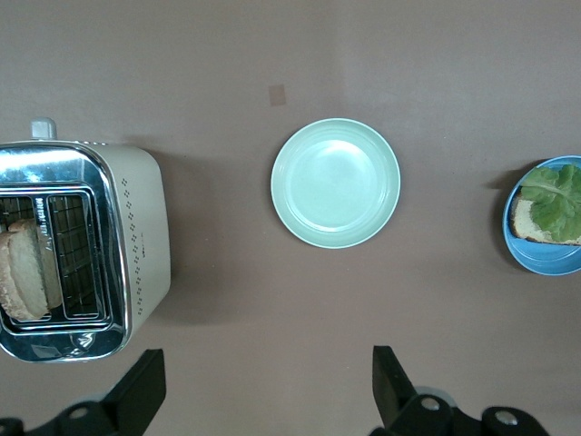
Query: Homework: in the wrist camera image, how far above or below the gripper axis is the mint green plate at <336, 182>? Report lengths in centimetres. Digits only. Positive means up.
Result: 9.0
Query: Please report the distance between the fingertips and the top bread slice at <23, 297>. Report lengths in centimetres. Digits only.
Result: 32.1
Query: Based on this wrist cam shot, is the toaster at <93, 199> left of where the TCP is now?
Result: yes
Query: lateral delta fingertips to the mint green plate
Report lengths in centimetres. Digits only. Positive means right.
Result: 7.7
Query: In the picture from the camera on the wrist, what's the up/down difference between the toaster and the gripper's direction line? Report lengths in centimetres. Digits only. Positive means up.
Result: 6.8
